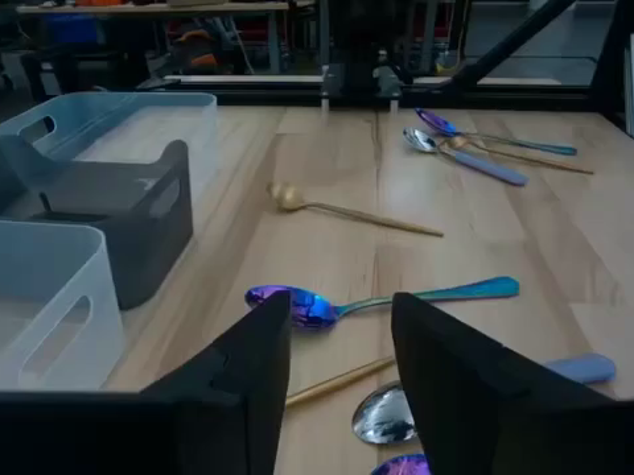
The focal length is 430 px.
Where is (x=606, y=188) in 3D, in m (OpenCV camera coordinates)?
(0.310, -0.053, 0.459)

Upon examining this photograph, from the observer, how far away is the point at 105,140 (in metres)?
0.592

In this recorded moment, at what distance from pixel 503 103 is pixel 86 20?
2.978 meters

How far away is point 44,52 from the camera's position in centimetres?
272.1

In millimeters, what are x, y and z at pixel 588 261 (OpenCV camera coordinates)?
(225, 20, 355)

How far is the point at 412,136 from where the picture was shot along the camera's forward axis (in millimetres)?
550

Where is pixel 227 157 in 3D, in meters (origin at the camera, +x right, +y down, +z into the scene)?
(-0.112, -0.100, 0.536)

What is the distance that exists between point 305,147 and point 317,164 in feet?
0.176

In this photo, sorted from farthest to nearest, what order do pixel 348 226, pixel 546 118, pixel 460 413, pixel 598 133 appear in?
pixel 546 118
pixel 598 133
pixel 348 226
pixel 460 413

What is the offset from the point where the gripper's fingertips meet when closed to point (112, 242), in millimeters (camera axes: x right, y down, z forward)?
(-139, -17, 162)

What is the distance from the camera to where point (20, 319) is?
307 mm

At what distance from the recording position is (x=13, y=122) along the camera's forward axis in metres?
0.419

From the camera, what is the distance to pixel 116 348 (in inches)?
10.99

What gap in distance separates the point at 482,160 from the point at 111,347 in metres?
0.445

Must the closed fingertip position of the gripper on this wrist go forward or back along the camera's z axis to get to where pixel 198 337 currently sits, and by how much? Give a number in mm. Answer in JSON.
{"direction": "forward", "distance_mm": 184}

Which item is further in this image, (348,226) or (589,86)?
(589,86)

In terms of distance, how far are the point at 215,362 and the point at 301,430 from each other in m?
0.190

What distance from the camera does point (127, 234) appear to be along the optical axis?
11.06 inches

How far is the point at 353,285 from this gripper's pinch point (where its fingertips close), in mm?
228

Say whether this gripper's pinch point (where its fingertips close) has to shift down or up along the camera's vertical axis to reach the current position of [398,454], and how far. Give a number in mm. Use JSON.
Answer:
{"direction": "down", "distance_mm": 95}

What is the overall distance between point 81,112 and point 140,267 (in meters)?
0.344

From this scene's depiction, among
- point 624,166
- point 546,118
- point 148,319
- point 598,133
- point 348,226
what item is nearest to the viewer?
point 148,319

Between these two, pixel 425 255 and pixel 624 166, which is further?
pixel 624 166

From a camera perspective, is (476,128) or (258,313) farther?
(476,128)

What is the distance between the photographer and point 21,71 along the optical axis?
3.485m

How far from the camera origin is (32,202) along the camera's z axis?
1.374 ft

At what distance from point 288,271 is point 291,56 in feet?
12.190
